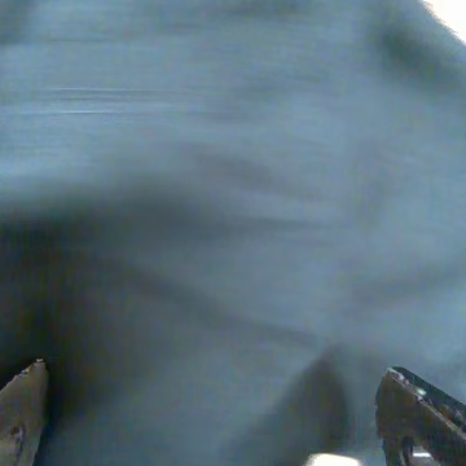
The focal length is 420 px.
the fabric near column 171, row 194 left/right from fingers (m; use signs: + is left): +0.013
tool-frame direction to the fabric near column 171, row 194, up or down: up
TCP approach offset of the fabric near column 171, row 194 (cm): 4.8
